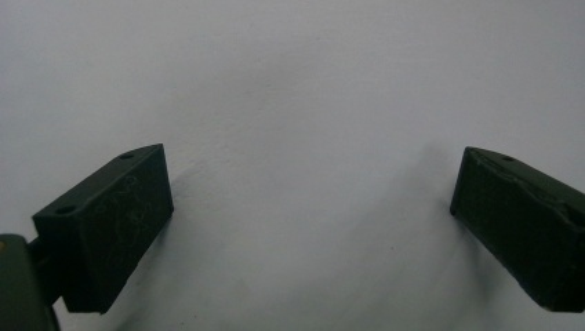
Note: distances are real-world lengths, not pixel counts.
Can you estimate how far the spot at pixel [42, 77] is from the spot at pixel [294, 171]? Use a full sentence. -> The segment joining the spot at pixel [294, 171] and the spot at pixel [42, 77] has a length of 4.2 in.
depth of the spot at pixel [294, 171]
Use a full sentence. -> The range from the camera to the spot at pixel [294, 171] is 4.1 in.
distance from camera to the spot at pixel [432, 189]? Use a full sentence. -> The spot at pixel [432, 189] lies at roughly 4.1 in from the camera.
